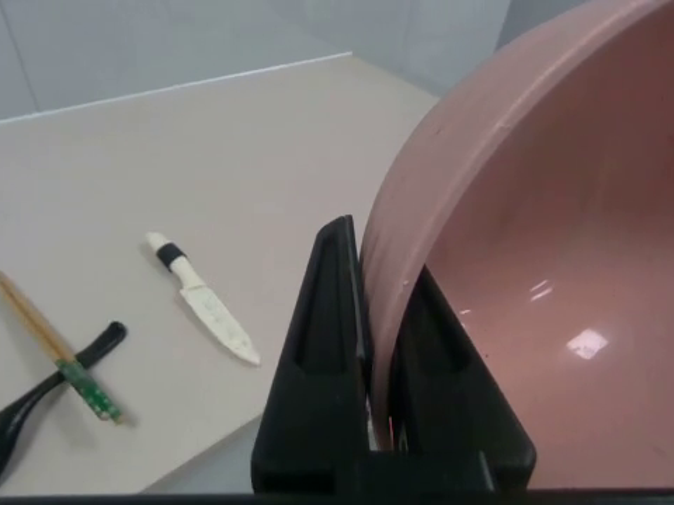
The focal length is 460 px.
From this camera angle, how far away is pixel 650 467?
140mm

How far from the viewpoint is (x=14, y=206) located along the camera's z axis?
0.49 meters

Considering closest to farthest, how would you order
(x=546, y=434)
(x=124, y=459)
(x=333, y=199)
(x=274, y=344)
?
(x=546, y=434) → (x=124, y=459) → (x=274, y=344) → (x=333, y=199)

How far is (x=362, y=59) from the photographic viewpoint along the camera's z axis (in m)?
1.05

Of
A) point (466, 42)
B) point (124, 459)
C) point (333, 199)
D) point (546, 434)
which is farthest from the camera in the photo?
point (466, 42)

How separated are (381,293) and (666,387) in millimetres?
123

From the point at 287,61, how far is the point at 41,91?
44.1 centimetres

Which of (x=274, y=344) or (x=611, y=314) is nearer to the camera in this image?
(x=611, y=314)

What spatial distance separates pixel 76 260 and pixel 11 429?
0.19 metres

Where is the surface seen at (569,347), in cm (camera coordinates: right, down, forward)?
(7.8, 3.2, 15.5)

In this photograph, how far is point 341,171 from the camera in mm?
663

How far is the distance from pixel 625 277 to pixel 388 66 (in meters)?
1.08

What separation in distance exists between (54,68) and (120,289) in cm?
40.2

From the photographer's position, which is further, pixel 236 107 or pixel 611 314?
pixel 236 107

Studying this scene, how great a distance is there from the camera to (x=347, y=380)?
0.238ft

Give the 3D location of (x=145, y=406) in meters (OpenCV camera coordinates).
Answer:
(-0.154, 0.124, 0.367)

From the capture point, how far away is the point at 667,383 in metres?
0.15

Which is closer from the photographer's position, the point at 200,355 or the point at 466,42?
the point at 200,355

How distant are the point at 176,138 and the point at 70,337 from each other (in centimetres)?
34.1

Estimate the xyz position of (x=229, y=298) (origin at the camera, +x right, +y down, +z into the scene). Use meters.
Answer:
(-0.107, 0.045, 0.462)

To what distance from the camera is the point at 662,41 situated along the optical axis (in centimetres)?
10.4

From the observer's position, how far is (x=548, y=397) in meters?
0.15

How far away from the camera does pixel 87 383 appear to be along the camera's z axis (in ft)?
1.12
